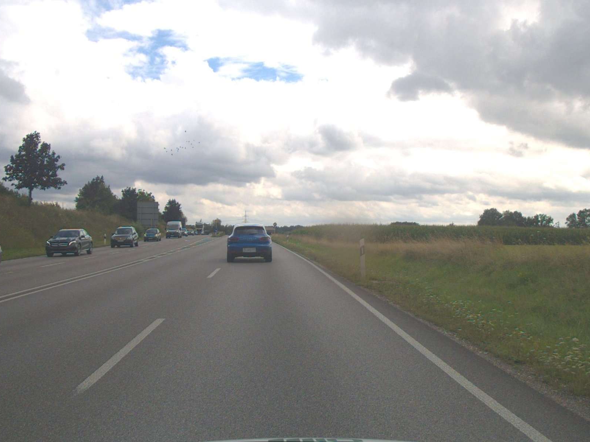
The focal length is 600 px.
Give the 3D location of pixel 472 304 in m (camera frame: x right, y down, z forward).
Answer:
(3.39, 1.53, 11.47)

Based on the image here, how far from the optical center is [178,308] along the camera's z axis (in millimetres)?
10726

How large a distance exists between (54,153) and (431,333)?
56.2 meters

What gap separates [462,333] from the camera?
824 cm

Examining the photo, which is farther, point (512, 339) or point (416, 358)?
point (512, 339)

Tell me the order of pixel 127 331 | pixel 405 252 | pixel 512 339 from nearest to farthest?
pixel 512 339 → pixel 127 331 → pixel 405 252

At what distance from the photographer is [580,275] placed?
11093 mm

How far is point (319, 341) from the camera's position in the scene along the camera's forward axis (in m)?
7.64

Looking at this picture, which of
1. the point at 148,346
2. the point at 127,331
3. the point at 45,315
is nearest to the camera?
the point at 148,346

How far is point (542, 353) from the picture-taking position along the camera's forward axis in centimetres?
662

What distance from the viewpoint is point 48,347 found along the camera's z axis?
7.35 m

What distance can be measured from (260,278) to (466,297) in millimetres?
6108

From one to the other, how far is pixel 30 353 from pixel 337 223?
73.1m

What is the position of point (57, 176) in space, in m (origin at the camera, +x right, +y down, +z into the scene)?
(-22.63, -4.01, 56.35)

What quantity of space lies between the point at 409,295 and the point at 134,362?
7.64m

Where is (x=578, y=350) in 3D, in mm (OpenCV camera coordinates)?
(3205, 1398, 6797)

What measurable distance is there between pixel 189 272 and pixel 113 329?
10844 millimetres

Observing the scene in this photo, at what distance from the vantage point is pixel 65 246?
111ft

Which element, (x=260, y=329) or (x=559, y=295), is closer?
(x=260, y=329)

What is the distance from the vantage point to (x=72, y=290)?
14464 mm

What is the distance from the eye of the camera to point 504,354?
22.8 feet

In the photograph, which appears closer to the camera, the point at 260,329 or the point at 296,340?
the point at 296,340

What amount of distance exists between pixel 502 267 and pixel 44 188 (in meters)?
51.3
